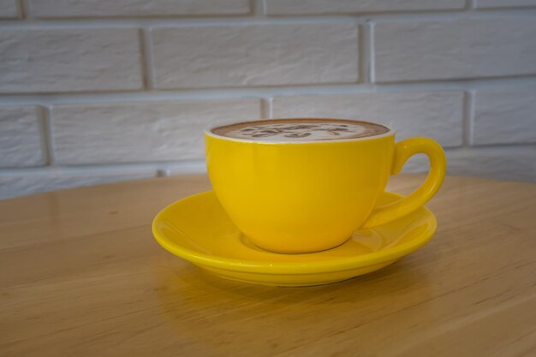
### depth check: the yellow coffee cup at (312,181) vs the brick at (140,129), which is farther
the brick

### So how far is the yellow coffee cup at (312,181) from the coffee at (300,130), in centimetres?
5.0 centimetres

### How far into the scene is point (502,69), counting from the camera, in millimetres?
735 millimetres

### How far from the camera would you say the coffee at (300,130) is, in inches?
17.9 inches

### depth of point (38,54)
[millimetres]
699 millimetres

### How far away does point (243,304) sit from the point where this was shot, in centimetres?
38.9 centimetres

